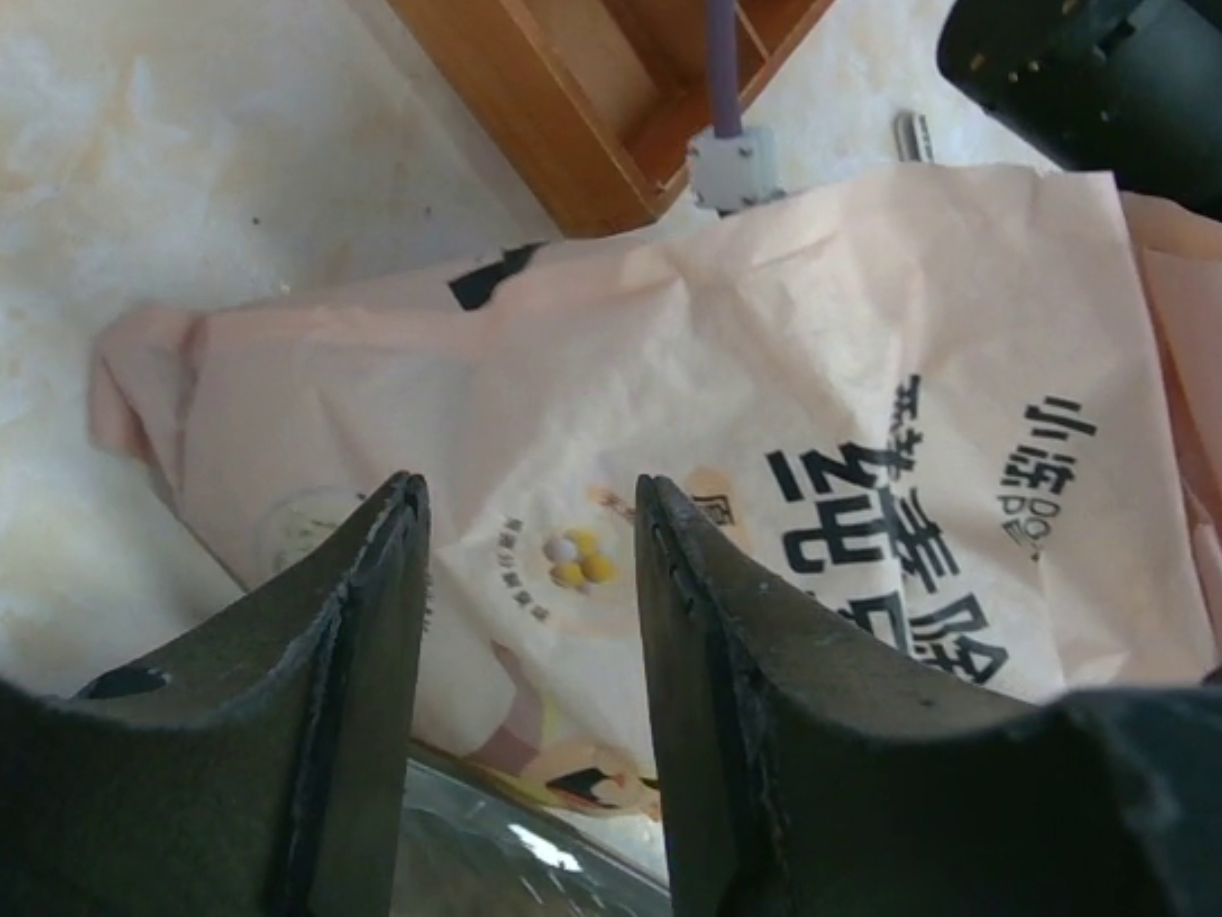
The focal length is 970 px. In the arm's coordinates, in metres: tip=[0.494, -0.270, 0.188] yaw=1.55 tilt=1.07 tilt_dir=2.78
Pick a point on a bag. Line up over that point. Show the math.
Bag: at (874, 360)
Going straight down, the gripper lands at: (315, 493)
Gap right in the picture ≈ 0.065 m
Gap up in the picture ≈ 0.025 m
Picture right, in the arm's axes = (cos(yaw), sin(yaw)) = (cos(1.55), sin(1.55)) = (0.021, 1.000)
Picture up, in the arm's axes = (-sin(yaw), cos(yaw)) = (-1.000, 0.021)
Move = gap right * picture right + gap up * picture up = 0.065 * (0.021, 1.000) + 0.025 * (-1.000, 0.021) = (-0.024, 0.066) m
New position = tip + move = (0.494, -0.270) + (-0.024, 0.066) = (0.470, -0.204) m
Length of the move = sqrt((-0.024)^2 + 0.066^2) = 0.070 m
Lined up before the move (within 0.02 m)? 0.070 >= 0.02, so no
